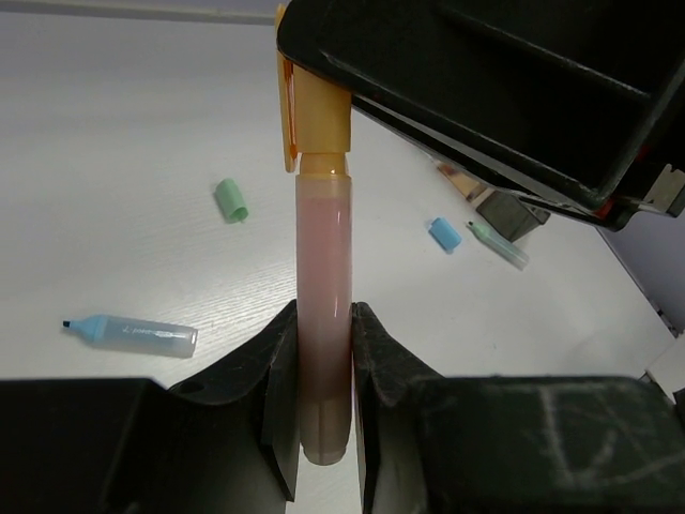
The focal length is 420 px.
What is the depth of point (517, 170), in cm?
8.8
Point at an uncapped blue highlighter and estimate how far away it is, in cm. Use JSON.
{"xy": [135, 334], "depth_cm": 33.9}
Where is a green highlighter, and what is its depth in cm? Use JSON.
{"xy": [499, 244], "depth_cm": 59.4}
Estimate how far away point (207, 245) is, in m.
0.41
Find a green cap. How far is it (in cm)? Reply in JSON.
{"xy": [230, 199], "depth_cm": 43.0}
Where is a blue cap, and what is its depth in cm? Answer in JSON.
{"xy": [443, 235], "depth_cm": 54.5}
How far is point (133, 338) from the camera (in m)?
0.34
